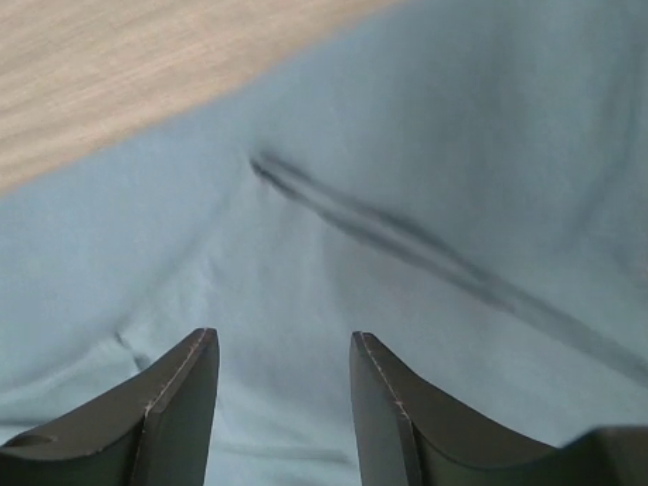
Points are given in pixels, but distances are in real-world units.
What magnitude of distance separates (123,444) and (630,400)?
17.4 cm

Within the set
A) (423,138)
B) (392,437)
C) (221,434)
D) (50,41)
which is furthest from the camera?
(50,41)

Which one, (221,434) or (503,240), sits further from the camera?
(221,434)

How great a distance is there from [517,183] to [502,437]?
13.3 cm

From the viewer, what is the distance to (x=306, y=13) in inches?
8.81

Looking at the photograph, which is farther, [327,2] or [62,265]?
[62,265]

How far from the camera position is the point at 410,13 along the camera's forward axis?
0.206 m

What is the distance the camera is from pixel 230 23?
0.785 feet

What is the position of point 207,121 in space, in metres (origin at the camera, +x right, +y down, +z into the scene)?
(-0.052, -0.054, 0.248)

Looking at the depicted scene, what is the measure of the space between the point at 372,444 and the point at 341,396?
0.128m

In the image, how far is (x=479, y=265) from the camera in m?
0.203

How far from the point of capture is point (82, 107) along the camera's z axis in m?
0.282

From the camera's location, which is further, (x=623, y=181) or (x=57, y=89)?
(x=57, y=89)

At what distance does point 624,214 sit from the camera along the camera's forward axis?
0.182 meters

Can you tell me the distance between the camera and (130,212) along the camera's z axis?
273mm

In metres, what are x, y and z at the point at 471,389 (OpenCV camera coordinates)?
(0.055, 0.055, 0.208)

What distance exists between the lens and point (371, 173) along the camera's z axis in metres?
0.218

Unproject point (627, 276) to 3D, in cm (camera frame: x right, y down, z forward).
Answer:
(9.8, 1.1, 18.3)

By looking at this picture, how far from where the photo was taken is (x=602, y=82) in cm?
18.2

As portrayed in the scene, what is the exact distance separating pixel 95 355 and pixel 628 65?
0.902ft

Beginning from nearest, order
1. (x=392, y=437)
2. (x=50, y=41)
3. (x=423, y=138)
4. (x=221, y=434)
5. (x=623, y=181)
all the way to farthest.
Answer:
(x=392, y=437)
(x=623, y=181)
(x=423, y=138)
(x=221, y=434)
(x=50, y=41)

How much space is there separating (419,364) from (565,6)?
0.133m

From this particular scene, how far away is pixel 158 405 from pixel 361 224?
14.4 centimetres
